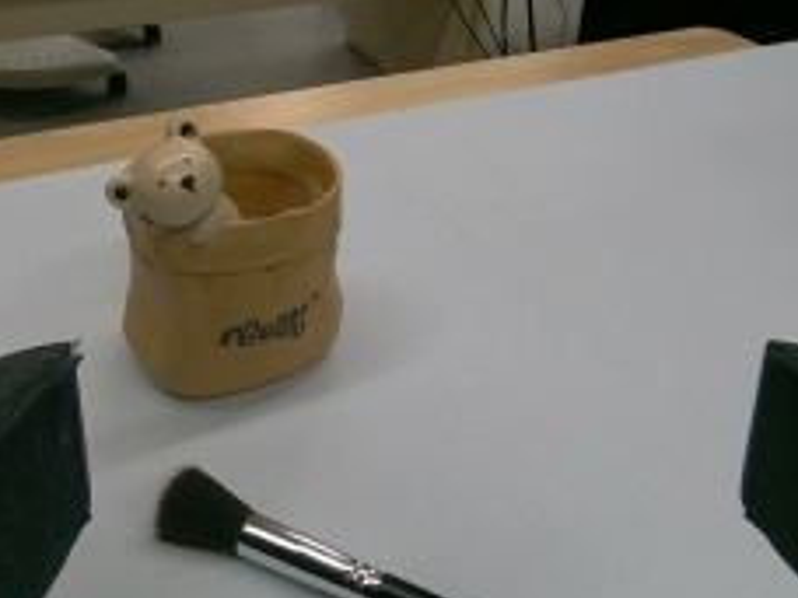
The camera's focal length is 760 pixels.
In a top-bottom mirrored copy of this photo, which side shows the tan bear-faced cup, left or right?
=> left
If the tan bear-faced cup is the target, which direction of camera turn would worsen the aim, right or left?
=> right
